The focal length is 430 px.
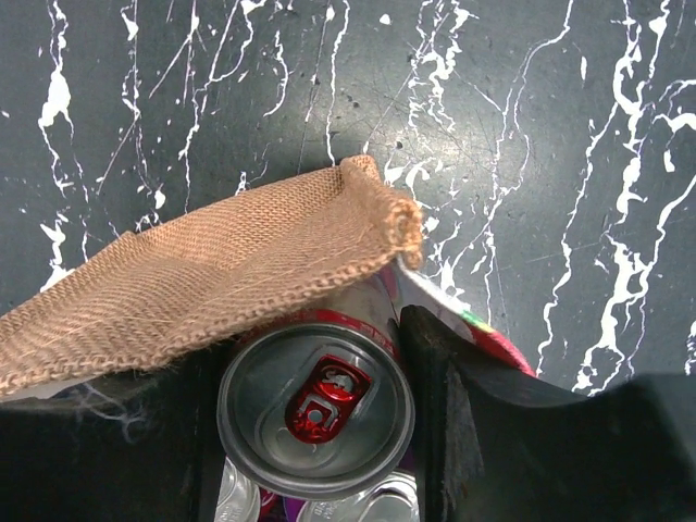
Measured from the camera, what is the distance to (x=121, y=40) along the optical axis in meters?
0.21

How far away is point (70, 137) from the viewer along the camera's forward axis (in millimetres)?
217

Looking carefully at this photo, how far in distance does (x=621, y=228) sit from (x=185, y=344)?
0.24 meters

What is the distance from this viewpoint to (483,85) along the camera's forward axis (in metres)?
0.21

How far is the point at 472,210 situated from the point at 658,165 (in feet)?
0.33

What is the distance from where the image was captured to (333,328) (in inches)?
3.93

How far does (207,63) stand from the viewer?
8.24 inches

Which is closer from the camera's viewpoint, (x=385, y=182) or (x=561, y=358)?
(x=385, y=182)

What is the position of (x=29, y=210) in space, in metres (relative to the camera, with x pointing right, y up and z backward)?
(-0.171, 0.029, -0.226)

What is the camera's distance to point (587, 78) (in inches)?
8.42

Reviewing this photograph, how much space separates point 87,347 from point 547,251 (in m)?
0.22

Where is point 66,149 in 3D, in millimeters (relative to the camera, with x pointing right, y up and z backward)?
(-146, 60, -219)

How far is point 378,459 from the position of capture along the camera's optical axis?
10.4 centimetres

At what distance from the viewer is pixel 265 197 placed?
20.7 cm

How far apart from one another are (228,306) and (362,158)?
14.2 centimetres

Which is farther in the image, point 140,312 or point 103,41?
point 103,41

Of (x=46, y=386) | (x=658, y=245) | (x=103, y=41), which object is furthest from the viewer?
(x=658, y=245)
